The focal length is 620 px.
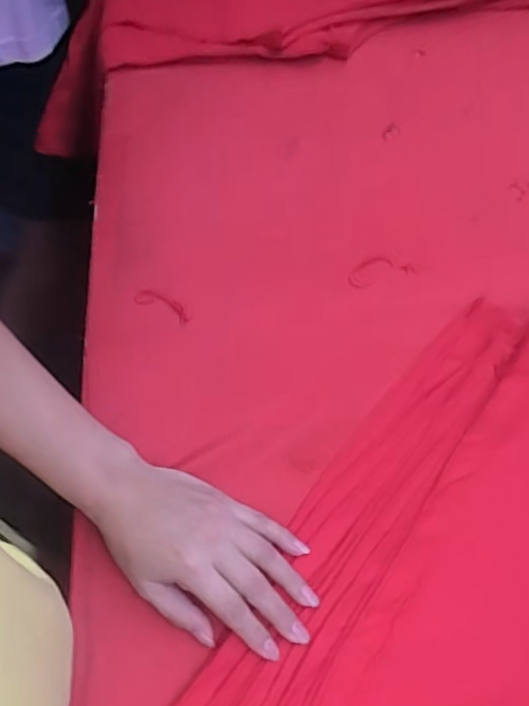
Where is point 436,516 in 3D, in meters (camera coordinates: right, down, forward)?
(0.118, 0.117, 0.414)

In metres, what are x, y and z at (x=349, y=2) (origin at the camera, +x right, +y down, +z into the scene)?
(0.081, -0.318, 0.653)

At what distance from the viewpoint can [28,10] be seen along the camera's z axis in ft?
2.224

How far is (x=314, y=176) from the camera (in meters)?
0.567

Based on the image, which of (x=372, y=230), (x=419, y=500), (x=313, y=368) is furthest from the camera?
(x=372, y=230)

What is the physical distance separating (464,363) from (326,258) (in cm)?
14.1

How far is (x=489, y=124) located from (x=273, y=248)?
0.784 feet

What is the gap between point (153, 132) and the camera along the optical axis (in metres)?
0.585

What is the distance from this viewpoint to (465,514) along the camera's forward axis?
1.350ft

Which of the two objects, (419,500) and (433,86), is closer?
(419,500)

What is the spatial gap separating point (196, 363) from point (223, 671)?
228mm

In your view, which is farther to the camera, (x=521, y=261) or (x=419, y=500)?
(x=521, y=261)

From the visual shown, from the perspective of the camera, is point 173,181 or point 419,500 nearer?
point 419,500

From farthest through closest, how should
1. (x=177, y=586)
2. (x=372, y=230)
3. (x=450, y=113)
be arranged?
(x=450, y=113) → (x=372, y=230) → (x=177, y=586)

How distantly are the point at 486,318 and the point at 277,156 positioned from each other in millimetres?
225

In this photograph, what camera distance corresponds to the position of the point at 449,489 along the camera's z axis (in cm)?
42.5

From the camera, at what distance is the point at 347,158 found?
583mm

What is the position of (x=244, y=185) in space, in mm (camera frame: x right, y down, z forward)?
(-17, -135, 567)

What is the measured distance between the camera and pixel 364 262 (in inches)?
20.84

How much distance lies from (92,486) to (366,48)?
48.8cm

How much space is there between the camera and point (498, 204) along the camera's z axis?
56.5cm

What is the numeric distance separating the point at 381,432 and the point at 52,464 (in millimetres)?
233

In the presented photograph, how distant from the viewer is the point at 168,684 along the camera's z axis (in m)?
0.369
